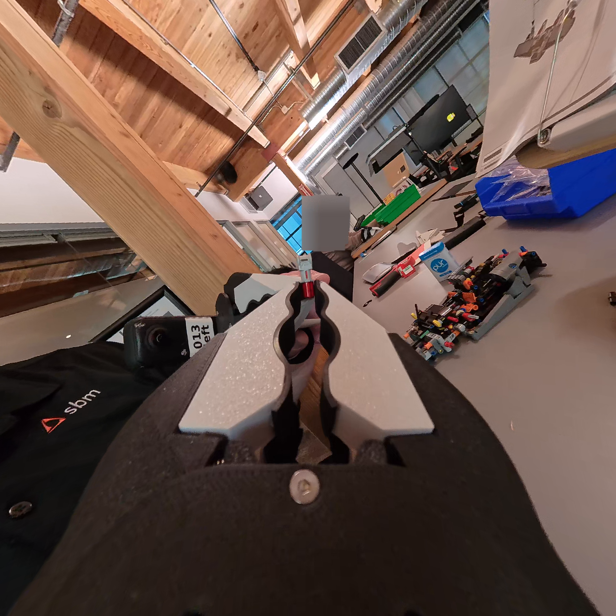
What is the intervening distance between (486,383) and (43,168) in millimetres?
3374

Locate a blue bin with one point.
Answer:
(550,193)

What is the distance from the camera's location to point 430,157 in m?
3.770

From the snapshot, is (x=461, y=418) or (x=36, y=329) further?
(x=36, y=329)

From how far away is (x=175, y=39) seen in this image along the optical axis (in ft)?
8.422

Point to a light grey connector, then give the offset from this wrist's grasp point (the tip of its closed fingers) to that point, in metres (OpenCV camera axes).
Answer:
[304, 265], offset (-0.002, -0.008, -0.015)

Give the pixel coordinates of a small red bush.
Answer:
(306, 290)

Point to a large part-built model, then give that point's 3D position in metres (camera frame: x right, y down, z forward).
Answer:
(473, 300), at (0.232, -0.011, 0.363)

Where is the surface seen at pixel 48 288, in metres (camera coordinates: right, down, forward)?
(-2.943, -0.220, 2.929)

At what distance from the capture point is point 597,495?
15.9 centimetres

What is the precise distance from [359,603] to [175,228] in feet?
2.460

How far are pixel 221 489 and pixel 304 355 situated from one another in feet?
0.666

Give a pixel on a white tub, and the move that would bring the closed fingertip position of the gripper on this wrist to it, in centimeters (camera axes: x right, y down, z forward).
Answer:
(438, 263), offset (26.6, -7.6, 37.5)

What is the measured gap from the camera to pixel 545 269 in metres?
0.350

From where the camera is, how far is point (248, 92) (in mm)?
3921

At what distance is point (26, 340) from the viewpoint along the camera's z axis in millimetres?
2328

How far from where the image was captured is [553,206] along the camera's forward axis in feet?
1.262

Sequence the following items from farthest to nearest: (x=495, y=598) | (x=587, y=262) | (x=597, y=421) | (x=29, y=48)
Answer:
1. (x=29, y=48)
2. (x=587, y=262)
3. (x=597, y=421)
4. (x=495, y=598)

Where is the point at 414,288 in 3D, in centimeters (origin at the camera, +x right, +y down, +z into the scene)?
(26.0, -4.7, 63.2)

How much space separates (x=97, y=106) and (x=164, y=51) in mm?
2316

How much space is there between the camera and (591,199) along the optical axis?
373 millimetres

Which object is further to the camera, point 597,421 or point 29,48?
point 29,48
